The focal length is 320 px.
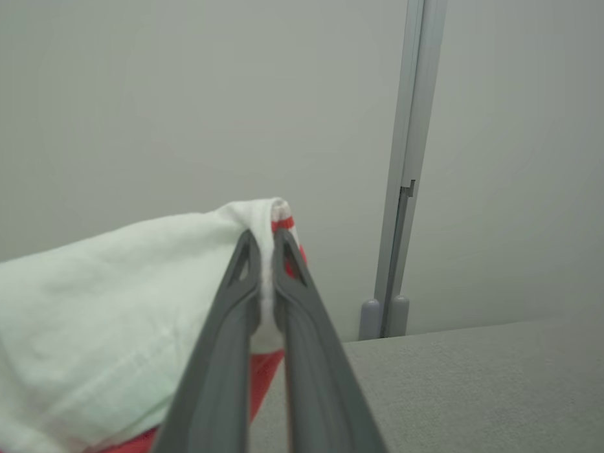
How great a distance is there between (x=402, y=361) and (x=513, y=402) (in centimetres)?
10.9

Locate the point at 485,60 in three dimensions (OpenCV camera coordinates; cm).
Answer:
(33.1, -30.0, 58.3)

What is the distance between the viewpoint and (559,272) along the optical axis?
2.639 feet

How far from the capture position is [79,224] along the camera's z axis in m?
0.540

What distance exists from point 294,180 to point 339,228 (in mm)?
135

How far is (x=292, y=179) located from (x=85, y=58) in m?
0.387

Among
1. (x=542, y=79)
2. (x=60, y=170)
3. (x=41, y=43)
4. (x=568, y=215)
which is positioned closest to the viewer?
(x=41, y=43)

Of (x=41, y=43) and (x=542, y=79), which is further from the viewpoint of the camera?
(x=542, y=79)

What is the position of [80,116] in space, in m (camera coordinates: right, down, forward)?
(-0.359, -0.179, 0.479)

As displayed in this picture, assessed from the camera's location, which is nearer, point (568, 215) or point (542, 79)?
point (542, 79)

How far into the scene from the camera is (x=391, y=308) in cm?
74.7

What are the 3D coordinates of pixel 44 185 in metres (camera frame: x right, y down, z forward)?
(-0.441, -0.070, 0.504)

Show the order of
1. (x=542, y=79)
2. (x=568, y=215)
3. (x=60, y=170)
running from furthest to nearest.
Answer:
(x=568, y=215) > (x=542, y=79) > (x=60, y=170)

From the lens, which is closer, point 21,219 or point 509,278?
point 21,219

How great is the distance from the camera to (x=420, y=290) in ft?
2.463

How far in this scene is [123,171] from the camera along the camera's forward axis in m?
0.524

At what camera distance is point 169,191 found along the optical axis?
1.809 feet

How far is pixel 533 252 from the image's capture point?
769mm

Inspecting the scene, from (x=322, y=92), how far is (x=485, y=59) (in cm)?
30.4

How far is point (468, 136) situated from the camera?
63.3cm

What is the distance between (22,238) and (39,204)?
7.6 cm

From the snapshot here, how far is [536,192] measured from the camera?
712 millimetres

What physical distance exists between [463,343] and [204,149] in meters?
0.480
